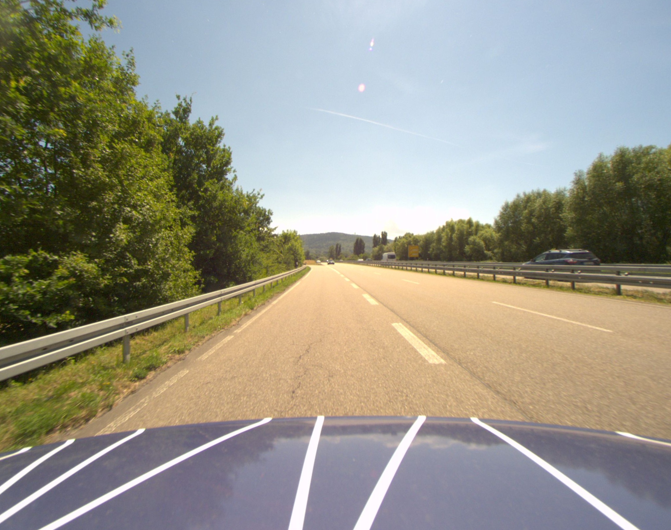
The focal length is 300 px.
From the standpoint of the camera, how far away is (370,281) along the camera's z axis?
2125 centimetres

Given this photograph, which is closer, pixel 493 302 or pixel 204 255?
pixel 493 302

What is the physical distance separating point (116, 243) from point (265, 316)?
167 inches

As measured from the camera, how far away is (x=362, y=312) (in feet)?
30.7

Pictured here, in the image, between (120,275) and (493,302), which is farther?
(493,302)

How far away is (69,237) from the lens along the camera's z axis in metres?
5.64

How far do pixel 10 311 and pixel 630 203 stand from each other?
4126 centimetres

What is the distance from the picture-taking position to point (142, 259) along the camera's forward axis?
7033 millimetres

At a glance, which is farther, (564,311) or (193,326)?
(564,311)

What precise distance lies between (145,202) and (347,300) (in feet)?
25.4

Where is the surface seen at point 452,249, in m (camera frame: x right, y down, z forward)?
(23.83, -3.09, 62.94)

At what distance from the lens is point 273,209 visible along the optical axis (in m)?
30.6

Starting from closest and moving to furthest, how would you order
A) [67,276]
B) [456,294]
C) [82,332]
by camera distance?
[67,276] → [82,332] → [456,294]

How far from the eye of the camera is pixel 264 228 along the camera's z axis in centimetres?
3168

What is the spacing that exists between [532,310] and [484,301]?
185cm

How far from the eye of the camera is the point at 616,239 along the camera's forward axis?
1311 inches

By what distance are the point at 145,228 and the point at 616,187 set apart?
39725 mm

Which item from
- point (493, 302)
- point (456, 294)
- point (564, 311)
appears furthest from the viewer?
point (456, 294)

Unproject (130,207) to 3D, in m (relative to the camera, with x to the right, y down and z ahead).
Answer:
(-5.07, -1.40, 7.11)

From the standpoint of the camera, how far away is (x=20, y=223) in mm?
4579

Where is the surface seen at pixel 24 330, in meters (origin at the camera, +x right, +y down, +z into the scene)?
(-5.67, 1.19, 5.13)

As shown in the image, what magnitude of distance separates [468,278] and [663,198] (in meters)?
27.9

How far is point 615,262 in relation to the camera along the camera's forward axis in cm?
1432
